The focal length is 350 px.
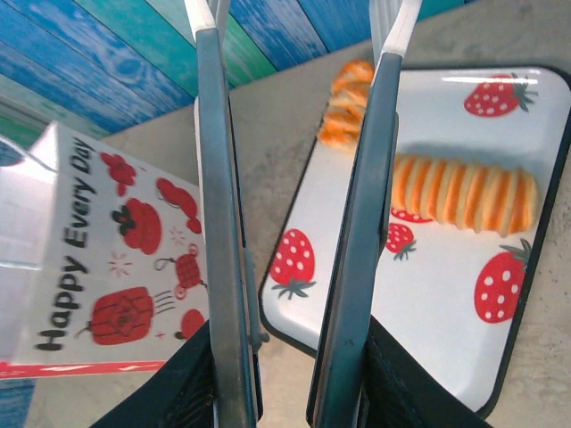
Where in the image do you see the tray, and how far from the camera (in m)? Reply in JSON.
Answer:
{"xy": [428, 304], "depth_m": 0.345}

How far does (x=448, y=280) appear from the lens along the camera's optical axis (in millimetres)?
342

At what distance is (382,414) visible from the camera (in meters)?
0.077

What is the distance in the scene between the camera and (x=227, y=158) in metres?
0.091

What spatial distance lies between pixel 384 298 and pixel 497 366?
114mm

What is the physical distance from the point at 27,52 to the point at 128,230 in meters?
0.506

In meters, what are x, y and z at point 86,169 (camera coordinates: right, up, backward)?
(-0.175, 0.037, -0.305)

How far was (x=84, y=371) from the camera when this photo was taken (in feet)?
0.923

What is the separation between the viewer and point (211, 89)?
3.84 inches

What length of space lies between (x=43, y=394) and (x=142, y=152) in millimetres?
496

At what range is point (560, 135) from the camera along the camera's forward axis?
323 millimetres

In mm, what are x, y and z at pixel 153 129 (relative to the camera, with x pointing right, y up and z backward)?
(-271, 169, -717)

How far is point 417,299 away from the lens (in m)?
0.352

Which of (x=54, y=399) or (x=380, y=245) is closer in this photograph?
(x=380, y=245)

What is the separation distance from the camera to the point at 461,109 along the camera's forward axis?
38.3 centimetres

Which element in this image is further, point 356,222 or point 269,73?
point 269,73

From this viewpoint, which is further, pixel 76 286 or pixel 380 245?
pixel 76 286

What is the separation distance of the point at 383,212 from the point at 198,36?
7.6 cm
